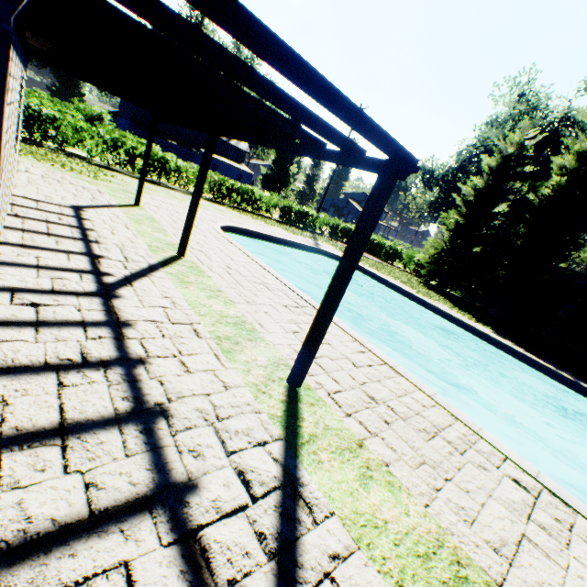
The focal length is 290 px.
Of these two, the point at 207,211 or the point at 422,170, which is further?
the point at 422,170

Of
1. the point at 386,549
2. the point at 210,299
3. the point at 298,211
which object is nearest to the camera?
the point at 386,549

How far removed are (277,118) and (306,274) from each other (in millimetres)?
15271

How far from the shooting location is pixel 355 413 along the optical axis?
3994mm

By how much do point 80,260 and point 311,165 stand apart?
7096cm

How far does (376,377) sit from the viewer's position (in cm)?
521

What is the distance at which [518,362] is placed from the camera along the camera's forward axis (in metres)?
12.4

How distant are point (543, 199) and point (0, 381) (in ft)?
80.5

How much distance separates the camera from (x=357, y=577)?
215cm

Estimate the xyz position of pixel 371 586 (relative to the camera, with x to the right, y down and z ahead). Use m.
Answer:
(0.57, 2.13, 2.13)

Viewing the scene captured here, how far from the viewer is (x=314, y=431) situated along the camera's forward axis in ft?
11.1

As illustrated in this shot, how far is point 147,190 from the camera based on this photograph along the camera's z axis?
1439cm

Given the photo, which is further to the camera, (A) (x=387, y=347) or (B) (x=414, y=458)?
(A) (x=387, y=347)

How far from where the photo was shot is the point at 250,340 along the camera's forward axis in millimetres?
4742

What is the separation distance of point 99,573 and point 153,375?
1.76 metres

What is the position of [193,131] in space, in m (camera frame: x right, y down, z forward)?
(-17.32, -27.92, 50.62)

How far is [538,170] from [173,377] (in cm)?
4394

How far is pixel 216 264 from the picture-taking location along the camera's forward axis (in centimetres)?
771

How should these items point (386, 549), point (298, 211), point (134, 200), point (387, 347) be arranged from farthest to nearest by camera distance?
point (298, 211) > point (387, 347) > point (134, 200) > point (386, 549)

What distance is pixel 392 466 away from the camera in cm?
333

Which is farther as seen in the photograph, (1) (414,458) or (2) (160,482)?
(1) (414,458)

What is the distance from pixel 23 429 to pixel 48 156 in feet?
48.6

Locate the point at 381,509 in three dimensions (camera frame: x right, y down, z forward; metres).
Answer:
(0.82, 2.03, 2.76)
